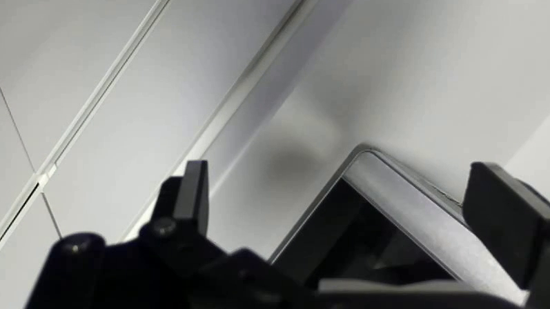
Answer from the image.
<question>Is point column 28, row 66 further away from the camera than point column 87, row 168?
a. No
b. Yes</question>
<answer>b</answer>
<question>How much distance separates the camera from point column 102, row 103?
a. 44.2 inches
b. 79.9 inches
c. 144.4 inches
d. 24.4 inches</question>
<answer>d</answer>
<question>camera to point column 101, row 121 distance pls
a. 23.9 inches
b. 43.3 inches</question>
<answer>a</answer>
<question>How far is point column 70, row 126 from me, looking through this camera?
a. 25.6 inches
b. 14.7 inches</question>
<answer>a</answer>
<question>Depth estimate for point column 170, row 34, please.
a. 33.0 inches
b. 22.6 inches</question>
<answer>b</answer>
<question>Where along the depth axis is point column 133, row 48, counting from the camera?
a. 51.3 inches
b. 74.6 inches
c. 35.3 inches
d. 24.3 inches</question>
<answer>d</answer>
